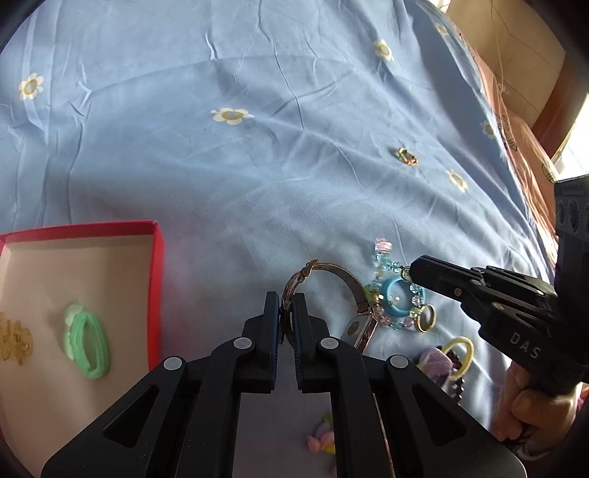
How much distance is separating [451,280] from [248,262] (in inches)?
5.34

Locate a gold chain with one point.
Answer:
(14, 339)

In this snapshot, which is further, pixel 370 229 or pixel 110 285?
pixel 370 229

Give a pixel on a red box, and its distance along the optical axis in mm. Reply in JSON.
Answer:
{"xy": [157, 279], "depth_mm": 126}

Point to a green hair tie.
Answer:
[86, 342]

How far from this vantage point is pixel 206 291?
14.1 cm

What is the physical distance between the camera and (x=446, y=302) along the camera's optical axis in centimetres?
15.9

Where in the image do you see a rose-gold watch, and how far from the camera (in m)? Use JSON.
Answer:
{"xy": [359, 327], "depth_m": 0.123}

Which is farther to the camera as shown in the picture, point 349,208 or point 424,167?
point 424,167

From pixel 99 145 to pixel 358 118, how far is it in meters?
0.340

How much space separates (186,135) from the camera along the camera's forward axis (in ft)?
0.652

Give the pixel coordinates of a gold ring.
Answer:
[426,318]

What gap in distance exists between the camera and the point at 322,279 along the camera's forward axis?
155mm

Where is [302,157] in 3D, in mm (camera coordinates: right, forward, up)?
(18, 206, 80)

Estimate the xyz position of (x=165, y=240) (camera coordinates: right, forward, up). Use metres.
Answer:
(-0.088, 0.152, 0.001)

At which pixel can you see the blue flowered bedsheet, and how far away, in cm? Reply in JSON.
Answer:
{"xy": [257, 165], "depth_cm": 19.4}

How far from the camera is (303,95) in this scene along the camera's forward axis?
26.2 cm

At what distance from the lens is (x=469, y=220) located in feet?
0.657

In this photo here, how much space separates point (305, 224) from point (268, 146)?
0.092 m

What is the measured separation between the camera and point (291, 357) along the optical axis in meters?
0.125

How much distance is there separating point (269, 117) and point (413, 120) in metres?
0.284

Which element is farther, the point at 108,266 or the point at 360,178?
the point at 360,178

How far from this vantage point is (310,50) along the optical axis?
25.9 centimetres
